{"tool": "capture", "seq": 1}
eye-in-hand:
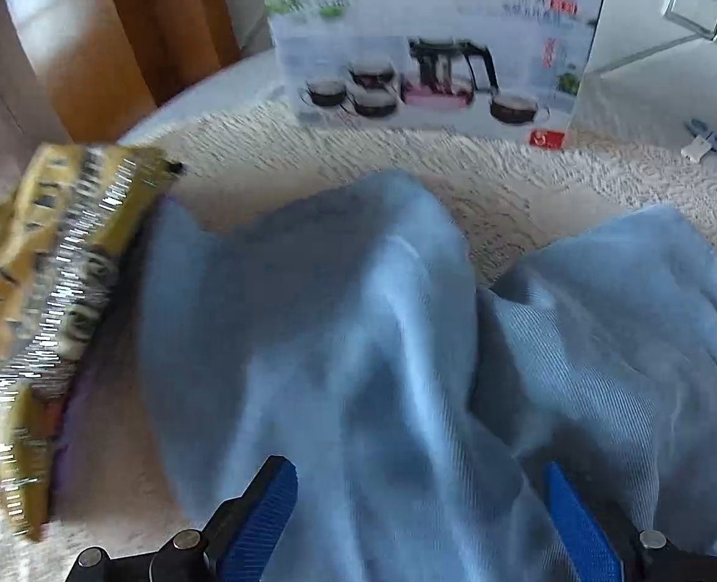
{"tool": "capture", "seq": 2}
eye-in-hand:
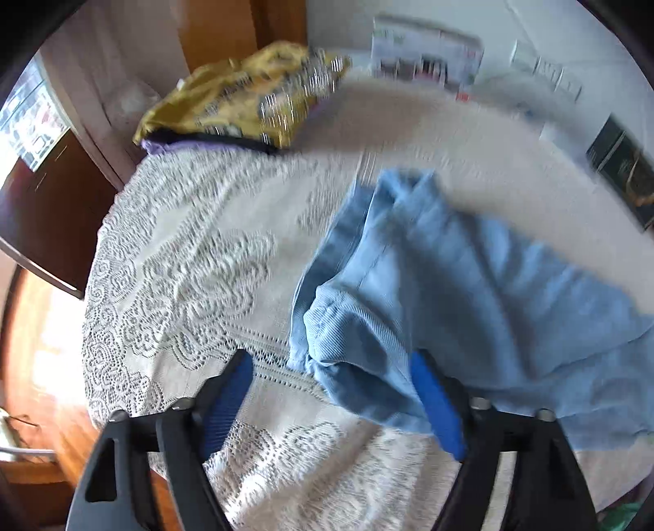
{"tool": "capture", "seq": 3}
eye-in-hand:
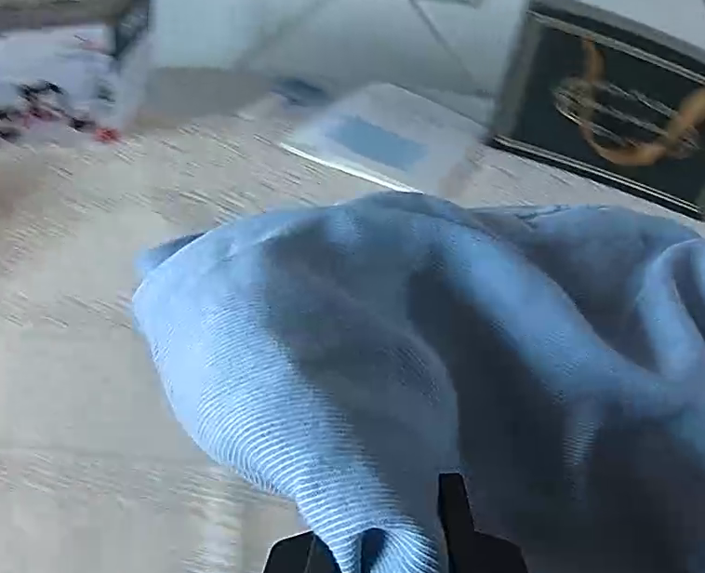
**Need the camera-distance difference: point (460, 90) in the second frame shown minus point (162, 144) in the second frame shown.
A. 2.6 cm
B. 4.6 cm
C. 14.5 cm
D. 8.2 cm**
D

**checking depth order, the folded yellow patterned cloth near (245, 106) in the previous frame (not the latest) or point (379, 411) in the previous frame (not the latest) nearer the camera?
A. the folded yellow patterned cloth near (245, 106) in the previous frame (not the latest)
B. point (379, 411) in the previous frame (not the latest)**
B

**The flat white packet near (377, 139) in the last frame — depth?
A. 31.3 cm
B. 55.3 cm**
B

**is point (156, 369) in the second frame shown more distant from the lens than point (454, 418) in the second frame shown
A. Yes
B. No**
A

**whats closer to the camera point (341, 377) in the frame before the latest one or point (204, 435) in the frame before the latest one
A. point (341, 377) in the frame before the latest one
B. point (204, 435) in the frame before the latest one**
B

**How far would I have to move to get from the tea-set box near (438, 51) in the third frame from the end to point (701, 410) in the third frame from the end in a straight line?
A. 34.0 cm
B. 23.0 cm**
B

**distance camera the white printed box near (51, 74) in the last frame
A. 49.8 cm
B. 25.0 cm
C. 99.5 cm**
A

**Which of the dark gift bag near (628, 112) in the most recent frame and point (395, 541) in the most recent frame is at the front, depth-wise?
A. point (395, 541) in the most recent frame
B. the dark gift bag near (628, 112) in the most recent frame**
A

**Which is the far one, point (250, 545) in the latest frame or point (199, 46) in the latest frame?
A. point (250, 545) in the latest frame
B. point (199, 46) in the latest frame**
B

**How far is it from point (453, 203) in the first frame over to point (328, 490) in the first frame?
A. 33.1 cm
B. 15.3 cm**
B

